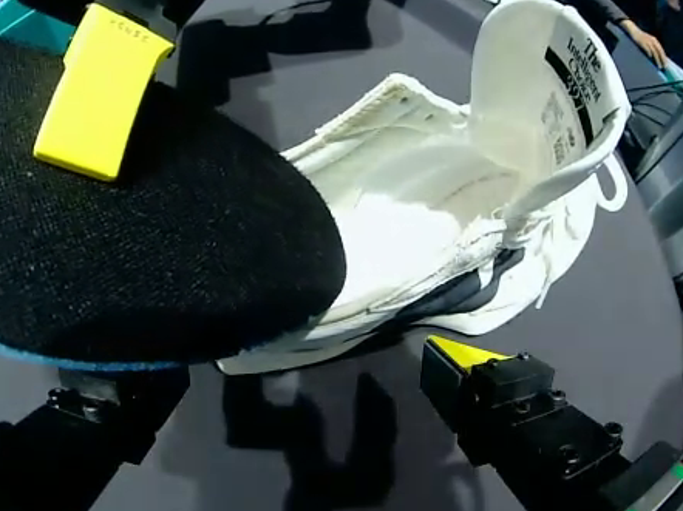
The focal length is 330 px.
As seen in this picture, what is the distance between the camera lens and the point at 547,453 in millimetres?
51

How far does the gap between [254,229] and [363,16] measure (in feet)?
1.287

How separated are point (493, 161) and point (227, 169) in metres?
0.131

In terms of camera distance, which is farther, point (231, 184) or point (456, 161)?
point (456, 161)

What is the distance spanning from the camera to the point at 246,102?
0.860 feet

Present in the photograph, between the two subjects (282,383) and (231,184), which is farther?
(282,383)

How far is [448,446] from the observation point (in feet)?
0.555

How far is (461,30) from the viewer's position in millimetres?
342

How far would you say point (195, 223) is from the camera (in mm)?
72

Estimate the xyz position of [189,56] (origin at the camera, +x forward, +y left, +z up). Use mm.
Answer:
(292, 172, 224)

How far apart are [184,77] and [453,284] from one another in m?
0.322

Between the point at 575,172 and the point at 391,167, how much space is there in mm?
106

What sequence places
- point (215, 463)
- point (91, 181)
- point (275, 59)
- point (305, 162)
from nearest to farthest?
point (91, 181)
point (305, 162)
point (215, 463)
point (275, 59)

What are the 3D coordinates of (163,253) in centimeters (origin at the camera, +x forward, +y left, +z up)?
(6.2, 3.7, 0.0)

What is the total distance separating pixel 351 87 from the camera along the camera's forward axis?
0.276m

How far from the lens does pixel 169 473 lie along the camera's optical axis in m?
0.149

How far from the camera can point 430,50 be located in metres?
0.312
